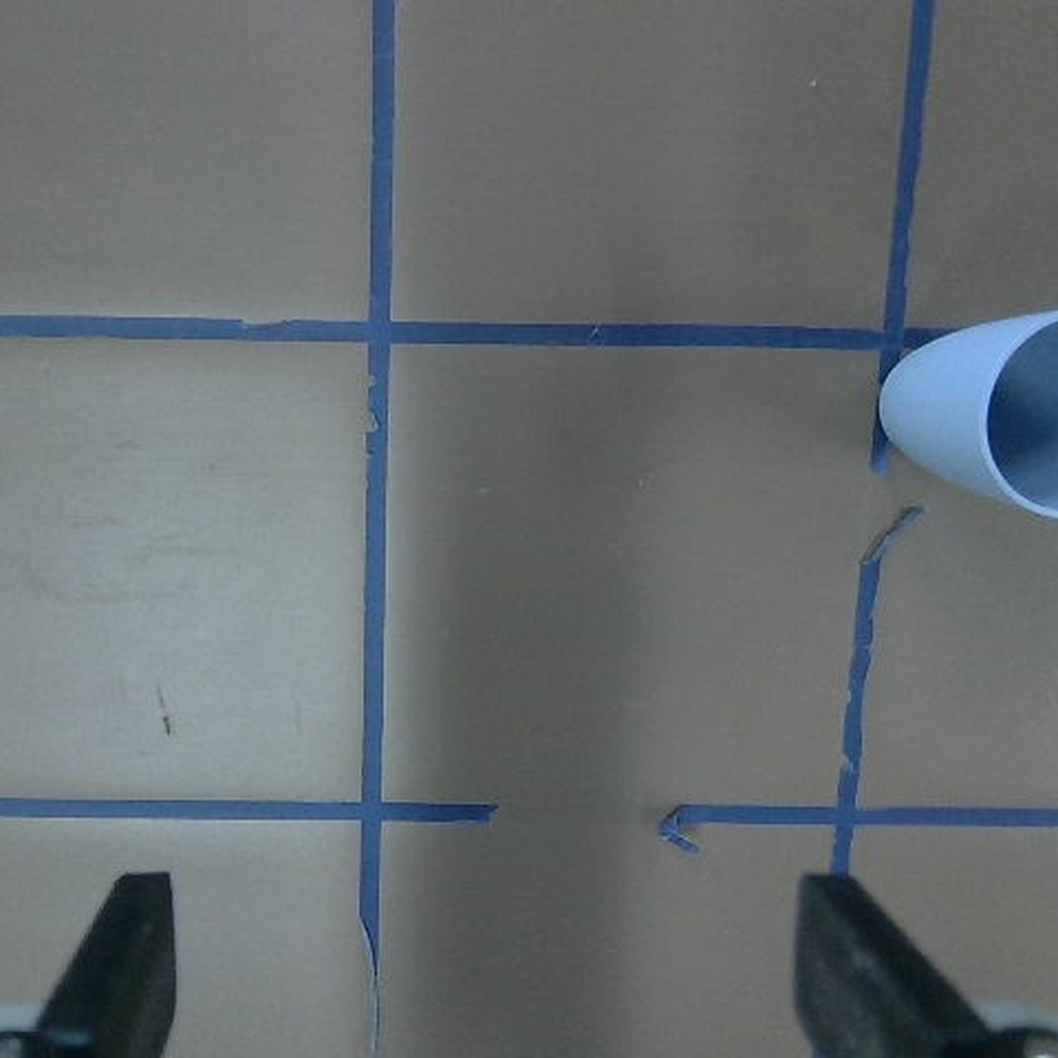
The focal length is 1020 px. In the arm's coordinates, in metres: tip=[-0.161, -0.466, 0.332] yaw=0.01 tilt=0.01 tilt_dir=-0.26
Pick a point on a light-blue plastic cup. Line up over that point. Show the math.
Light-blue plastic cup: pixel (1017, 402)
Where the gripper would land: (420, 569)
Gap right in the image ≈ 0.275 m
Gap up in the image ≈ 0.073 m
Image right, in the arm's axes = (cos(yaw), sin(yaw)) = (cos(0.01), sin(0.01)) = (1.000, 0.010)
Image up, in the arm's axes = (-sin(yaw), cos(yaw)) = (-0.010, 1.000)
Move = gap right × image right + gap up × image up = 0.275 × (1.000, 0.010) + 0.073 × (-0.010, 1.000) = (0.274, 0.076) m
New position = tip + move = (-0.161, -0.466) + (0.274, 0.076) = (0.113, -0.390) m
Length of the move = √(0.274² + 0.076²) = 0.284 m
Lined up already (within 0.02 m)? 0.284 ≥ 0.02, so no
